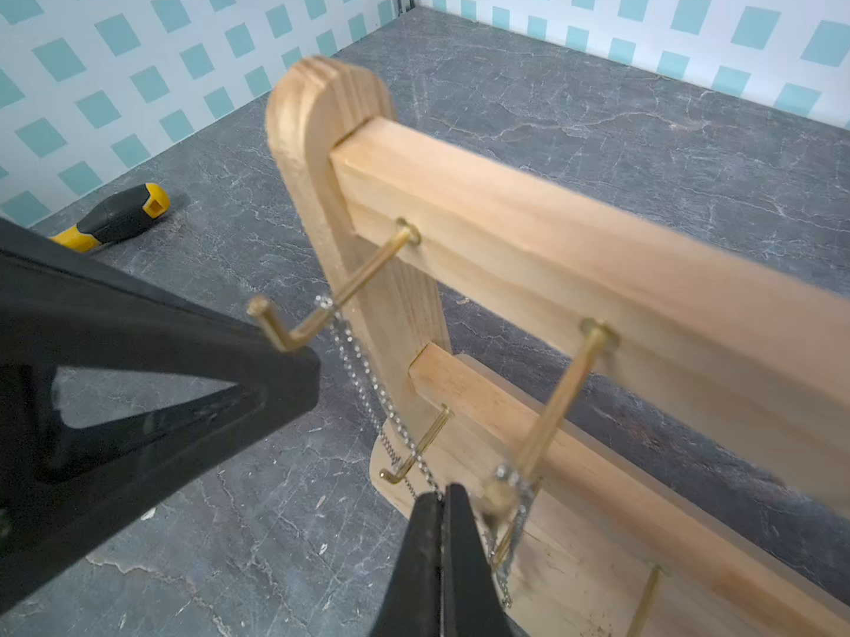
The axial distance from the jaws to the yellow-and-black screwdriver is twenty-seven centimetres.
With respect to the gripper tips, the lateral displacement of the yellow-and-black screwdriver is twenty-eight centimetres to the left.
